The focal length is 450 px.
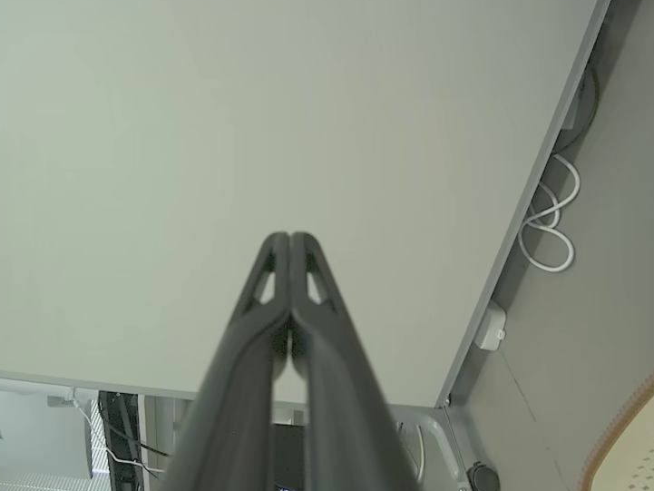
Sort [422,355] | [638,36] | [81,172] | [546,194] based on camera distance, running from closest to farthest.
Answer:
[638,36] → [81,172] → [546,194] → [422,355]

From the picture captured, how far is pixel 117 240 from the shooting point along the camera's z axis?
2.458 ft

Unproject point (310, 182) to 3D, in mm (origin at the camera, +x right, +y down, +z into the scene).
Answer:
(-28, -103, 726)

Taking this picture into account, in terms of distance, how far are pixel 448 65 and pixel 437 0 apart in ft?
0.299

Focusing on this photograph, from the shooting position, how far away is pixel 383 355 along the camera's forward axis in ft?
3.060

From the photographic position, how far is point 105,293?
0.803 metres

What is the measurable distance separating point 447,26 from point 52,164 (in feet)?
2.094

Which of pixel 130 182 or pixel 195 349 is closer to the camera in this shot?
pixel 130 182

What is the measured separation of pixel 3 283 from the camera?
774mm

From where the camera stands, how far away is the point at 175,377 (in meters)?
0.925

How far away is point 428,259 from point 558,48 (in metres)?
0.388

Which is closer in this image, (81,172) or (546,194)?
(81,172)

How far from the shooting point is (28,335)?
2.754ft

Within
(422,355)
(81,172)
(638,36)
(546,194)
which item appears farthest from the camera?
(422,355)

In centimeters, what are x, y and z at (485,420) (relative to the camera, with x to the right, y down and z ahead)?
(34.2, 37.9, 100.1)

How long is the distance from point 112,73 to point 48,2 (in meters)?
0.119

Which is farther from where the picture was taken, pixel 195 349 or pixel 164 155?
pixel 195 349

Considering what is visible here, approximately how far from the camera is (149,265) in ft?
2.559

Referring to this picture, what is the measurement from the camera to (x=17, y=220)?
0.714 meters

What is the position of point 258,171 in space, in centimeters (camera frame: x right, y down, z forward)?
(-11.1, -12.1, 70.7)

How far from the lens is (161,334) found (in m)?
0.863

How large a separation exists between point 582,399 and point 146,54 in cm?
77.8

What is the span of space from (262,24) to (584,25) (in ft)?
1.515
